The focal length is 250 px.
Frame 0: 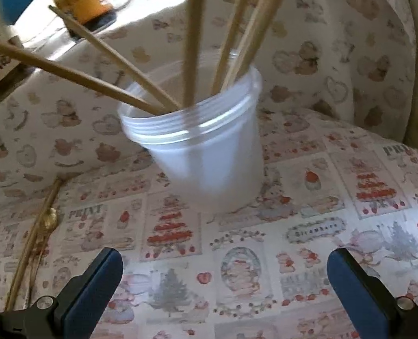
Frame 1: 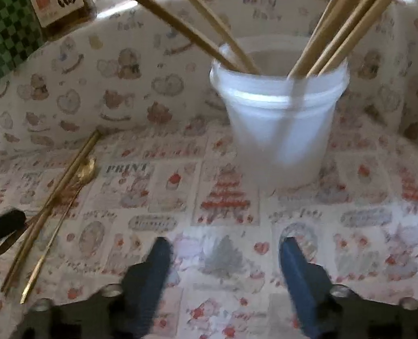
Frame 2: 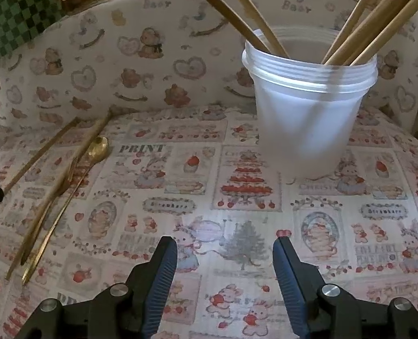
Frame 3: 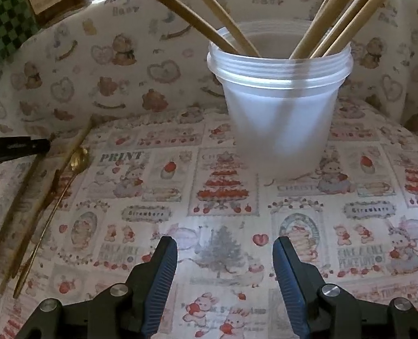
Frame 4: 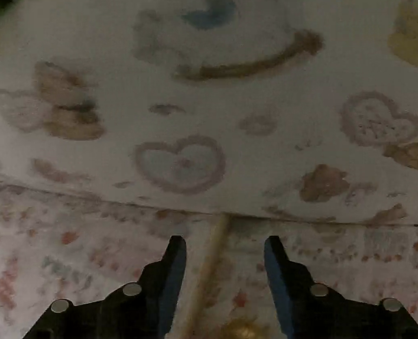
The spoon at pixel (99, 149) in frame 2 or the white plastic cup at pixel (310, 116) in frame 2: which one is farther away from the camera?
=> the spoon
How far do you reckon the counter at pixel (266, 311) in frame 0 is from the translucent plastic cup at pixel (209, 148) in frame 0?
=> 10.8 cm
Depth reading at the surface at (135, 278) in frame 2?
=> 8.3 cm
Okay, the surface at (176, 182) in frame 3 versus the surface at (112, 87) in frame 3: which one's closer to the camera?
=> the surface at (176, 182) in frame 3
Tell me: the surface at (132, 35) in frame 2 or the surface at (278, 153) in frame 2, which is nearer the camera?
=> the surface at (278, 153) in frame 2
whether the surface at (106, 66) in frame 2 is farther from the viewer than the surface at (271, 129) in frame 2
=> yep
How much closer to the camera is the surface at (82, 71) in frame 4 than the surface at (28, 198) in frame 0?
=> 25.3 cm
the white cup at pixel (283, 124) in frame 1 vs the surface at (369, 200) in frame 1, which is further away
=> the surface at (369, 200) in frame 1
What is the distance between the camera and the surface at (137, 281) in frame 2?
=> 8.1 cm
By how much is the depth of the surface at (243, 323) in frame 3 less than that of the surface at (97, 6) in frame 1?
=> 14.6 cm
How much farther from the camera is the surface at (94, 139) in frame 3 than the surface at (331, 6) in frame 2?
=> 10.6 cm
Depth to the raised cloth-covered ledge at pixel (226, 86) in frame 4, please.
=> 6.6 cm
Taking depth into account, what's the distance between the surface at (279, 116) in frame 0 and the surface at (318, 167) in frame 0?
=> 8.7 cm
